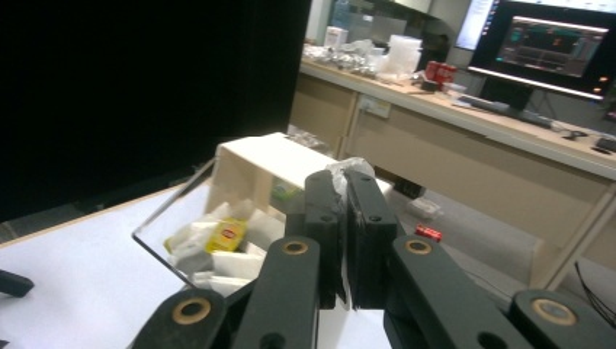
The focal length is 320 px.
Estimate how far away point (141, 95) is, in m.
0.94
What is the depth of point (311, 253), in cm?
6.9
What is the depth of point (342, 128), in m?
1.78
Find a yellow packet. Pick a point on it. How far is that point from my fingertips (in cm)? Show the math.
Where the fingertips would meet: pixel (332, 198), depth ≈ 11.2 cm
Yellow packet: pixel (230, 230), depth ≈ 25.4 cm
Ahead = object depth - fingertip depth = 25.4 - 11.2 = 14.2 cm
Right of the fingertips ≈ -7.1 cm
Down from the fingertips ≈ 3.6 cm
Straight-line distance = √(ahead² + right² + down²) = √(14.2² + (-7.1)² + 3.6²) = 16.3 cm
